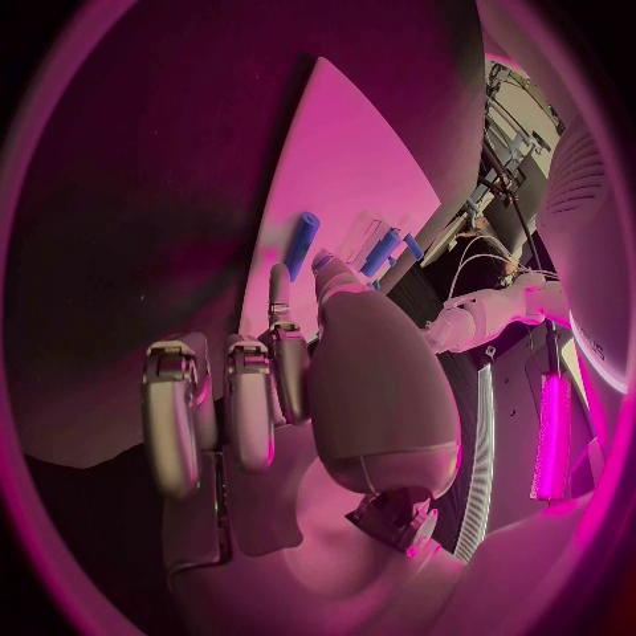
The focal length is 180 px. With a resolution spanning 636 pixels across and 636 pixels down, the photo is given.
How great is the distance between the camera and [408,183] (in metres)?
0.175

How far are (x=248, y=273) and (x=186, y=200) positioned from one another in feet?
0.233

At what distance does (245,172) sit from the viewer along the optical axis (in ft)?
0.258

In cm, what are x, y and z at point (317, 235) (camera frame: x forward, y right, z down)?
(15.1, 0.4, -5.8)

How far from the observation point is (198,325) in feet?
0.456

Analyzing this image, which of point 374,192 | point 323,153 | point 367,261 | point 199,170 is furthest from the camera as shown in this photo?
point 367,261

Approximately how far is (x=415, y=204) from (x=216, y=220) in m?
0.274

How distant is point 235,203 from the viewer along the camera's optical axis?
8.8 centimetres

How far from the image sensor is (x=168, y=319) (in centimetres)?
11.1

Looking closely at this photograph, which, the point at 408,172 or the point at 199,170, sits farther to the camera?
the point at 408,172

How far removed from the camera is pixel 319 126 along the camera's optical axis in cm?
7.7

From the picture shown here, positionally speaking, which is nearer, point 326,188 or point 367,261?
point 326,188

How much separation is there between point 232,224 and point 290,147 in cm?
4.9

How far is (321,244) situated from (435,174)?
214 millimetres

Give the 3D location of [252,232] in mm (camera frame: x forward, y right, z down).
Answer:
(111, -40, -46)

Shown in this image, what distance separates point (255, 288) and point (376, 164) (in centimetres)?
13.5

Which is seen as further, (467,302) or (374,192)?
(467,302)

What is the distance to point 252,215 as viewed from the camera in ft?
0.333

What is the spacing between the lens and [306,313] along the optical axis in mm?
267

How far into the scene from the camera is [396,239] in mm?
196

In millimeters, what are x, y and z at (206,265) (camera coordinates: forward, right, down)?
(105, -71, -28)

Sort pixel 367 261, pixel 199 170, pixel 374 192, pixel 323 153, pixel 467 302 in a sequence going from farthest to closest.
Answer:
pixel 467 302 > pixel 367 261 > pixel 374 192 > pixel 323 153 > pixel 199 170

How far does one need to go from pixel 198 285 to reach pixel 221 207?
0.167 ft
